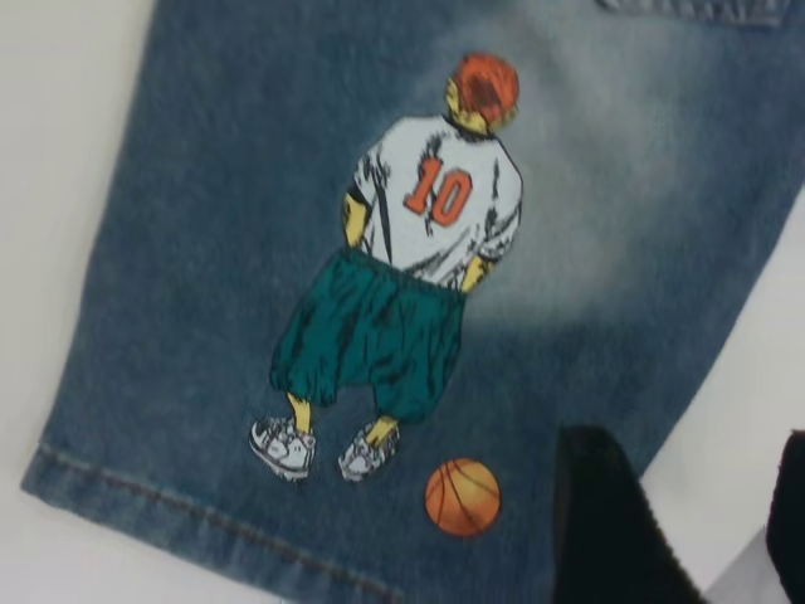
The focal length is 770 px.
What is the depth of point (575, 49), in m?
0.287
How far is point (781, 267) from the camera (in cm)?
29.9
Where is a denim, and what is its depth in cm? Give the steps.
Pixel: (655, 139)
Endpoints: (82, 301), (743, 301)
Size in the image = 743 − 82 = 661 px
Real size ≈ 24.2 cm
Distance = focal length × real size ÷ size in the image = 770 × 24.2 ÷ 661 = 28.2 cm
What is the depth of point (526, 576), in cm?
28.6
